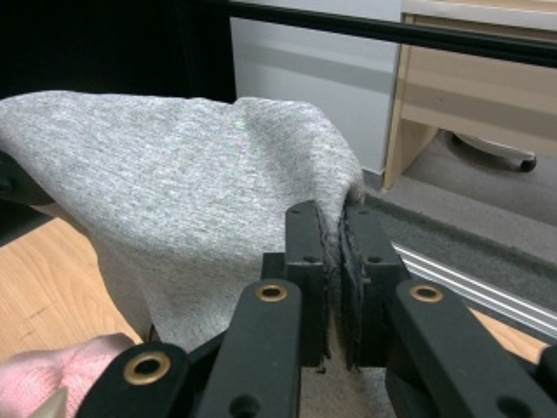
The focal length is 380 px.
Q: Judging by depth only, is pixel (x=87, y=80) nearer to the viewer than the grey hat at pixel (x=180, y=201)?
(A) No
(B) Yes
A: A
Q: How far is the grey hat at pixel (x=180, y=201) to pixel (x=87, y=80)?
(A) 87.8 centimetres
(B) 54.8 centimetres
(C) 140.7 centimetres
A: C
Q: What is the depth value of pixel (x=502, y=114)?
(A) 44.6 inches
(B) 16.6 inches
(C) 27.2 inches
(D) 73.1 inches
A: A
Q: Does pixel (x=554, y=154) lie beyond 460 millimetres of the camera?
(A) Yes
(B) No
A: A
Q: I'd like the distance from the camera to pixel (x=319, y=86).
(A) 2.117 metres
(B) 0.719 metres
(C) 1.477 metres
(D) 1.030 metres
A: C
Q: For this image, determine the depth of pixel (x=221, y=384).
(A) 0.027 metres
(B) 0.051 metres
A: B
